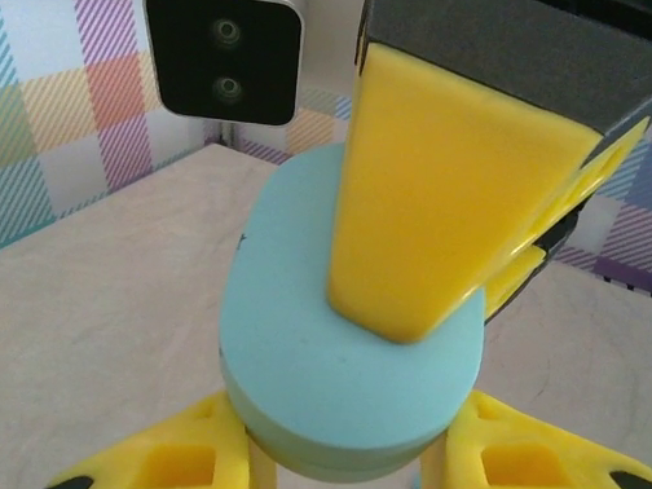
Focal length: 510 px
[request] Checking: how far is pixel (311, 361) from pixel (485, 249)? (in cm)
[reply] 2.8 centimetres
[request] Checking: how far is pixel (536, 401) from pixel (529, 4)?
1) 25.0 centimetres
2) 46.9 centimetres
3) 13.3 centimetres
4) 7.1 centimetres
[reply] 2
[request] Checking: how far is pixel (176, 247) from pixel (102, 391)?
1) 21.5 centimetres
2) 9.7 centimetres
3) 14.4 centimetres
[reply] 1
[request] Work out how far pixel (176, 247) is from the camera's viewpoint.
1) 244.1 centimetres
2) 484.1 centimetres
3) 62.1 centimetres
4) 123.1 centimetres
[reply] 3
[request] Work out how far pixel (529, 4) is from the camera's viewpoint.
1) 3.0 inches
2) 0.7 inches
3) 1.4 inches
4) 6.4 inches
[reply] 1
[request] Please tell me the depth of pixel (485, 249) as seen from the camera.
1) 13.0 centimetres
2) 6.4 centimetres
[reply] 2
